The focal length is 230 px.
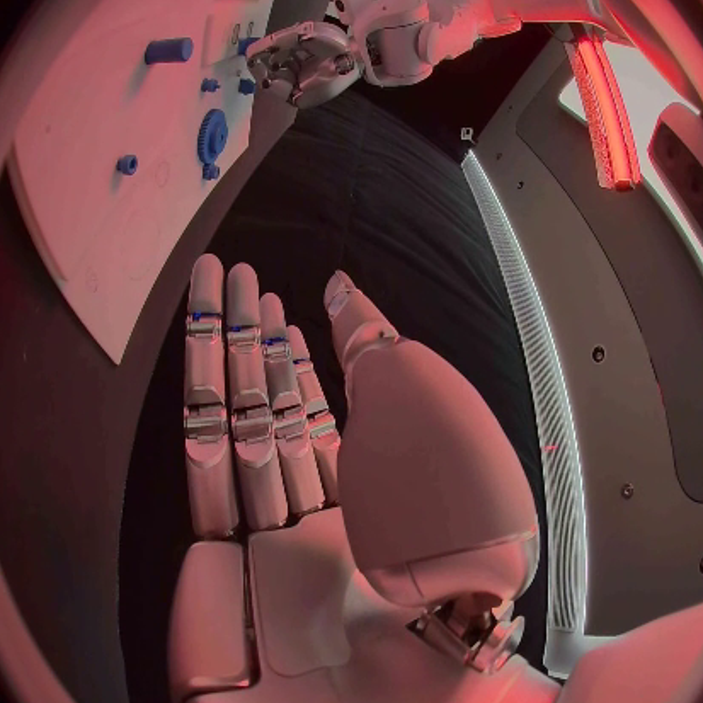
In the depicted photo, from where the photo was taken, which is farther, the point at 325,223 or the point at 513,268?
the point at 513,268

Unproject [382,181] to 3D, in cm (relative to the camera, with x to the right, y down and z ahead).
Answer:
(18.6, -87.6, 133.0)

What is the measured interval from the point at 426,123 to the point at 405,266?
2374 mm

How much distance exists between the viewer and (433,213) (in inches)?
57.47

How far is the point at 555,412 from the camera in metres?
1.00

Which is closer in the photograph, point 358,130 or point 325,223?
point 325,223

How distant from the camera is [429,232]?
132.5cm

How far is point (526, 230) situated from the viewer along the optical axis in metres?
1.48

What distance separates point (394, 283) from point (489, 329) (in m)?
0.68

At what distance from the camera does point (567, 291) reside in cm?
108.6

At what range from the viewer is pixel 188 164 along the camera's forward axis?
0.701 ft

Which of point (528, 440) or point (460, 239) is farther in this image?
point (460, 239)

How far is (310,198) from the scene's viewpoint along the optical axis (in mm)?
987

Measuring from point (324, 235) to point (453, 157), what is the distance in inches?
108.81

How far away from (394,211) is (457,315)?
59.2cm

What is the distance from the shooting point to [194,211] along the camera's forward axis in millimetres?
276

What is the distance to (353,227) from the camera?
1.03 meters

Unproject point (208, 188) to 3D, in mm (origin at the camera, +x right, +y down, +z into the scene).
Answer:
(-224, -207, 291)

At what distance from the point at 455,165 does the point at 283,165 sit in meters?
2.40

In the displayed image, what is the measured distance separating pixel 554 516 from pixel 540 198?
191.9cm

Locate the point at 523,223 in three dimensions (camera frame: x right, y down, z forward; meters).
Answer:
(1.436, -0.898, 1.521)
